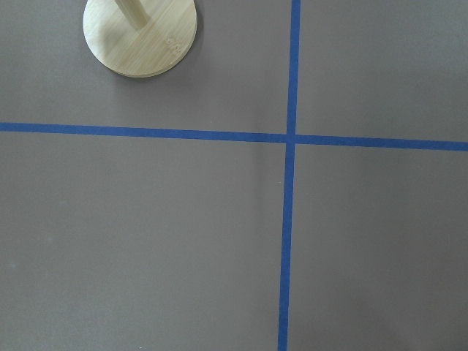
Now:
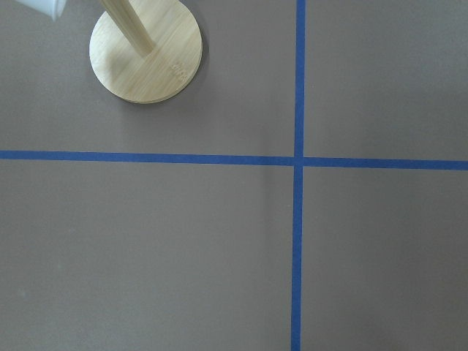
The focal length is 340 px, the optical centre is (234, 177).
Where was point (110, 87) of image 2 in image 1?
[103, 60]
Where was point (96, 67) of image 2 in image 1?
[89, 40]
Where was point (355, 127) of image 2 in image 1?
[348, 106]
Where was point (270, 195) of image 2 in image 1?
[262, 172]
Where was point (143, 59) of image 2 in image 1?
[137, 32]
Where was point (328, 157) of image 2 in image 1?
[320, 135]
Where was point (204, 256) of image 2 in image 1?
[195, 230]
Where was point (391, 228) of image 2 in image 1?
[380, 206]
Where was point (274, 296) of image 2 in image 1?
[263, 271]
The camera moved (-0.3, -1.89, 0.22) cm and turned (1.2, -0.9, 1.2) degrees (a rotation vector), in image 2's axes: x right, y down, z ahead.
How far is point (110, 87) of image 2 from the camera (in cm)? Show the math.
Match in image 1: (103, 60)
Lens distortion: small
With the camera's turn undone = (103, 60) rotated by (-1.2, 0.9, -1.2) degrees = (108, 71)
Parallax in y = 71 − 87 = -16 px
Pixels from centre = 71 − 177 = -106 px
Depth = (focal length × move down − pixels from centre × move ahead) / parallax = (340 × (-1.89) − (-106) × 0.22) / (-16) = (-642.6 − (-23.32)) / (-16) = -619.28 / (-16) = 38.7 cm
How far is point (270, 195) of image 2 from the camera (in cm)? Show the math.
Match in image 1: (262, 172)
Lens distortion: small
With the camera's turn undone = (262, 172) rotated by (-1.2, 0.9, -1.2) degrees = (267, 178)
Parallax in y = 178 − 195 = -17 px
Pixels from centre = 178 − 177 = 1 px
Depth = (focal length × move down − pixels from centre × move ahead) / parallax = (340 × (-1.89) − 1 × 0.22) / (-17) = (-642.6 − 0.22) / (-17) = -642.82 / (-17) = 37.8 cm
